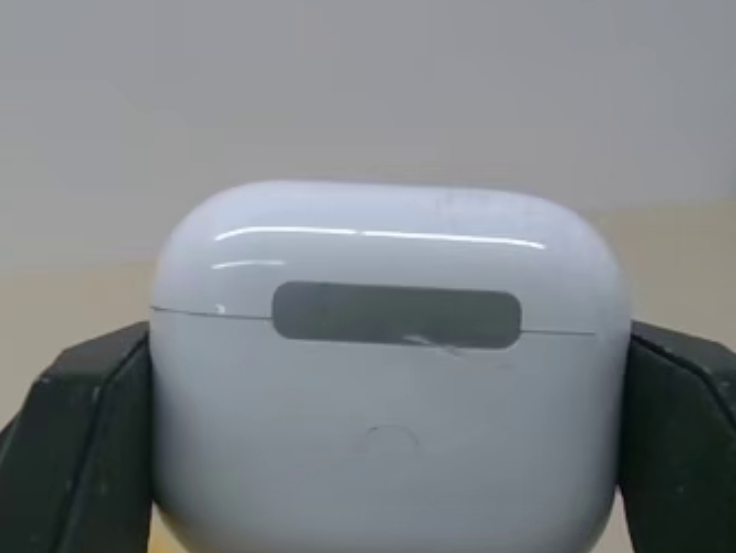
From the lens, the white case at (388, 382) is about 9 centimetres away.
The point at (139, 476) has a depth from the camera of 9 centimetres.
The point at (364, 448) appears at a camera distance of 9 centimetres.
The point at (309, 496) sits 9 centimetres from the camera.
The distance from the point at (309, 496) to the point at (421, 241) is 3 centimetres.
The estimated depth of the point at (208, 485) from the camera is 9 centimetres.
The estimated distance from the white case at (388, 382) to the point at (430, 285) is 1 centimetre.
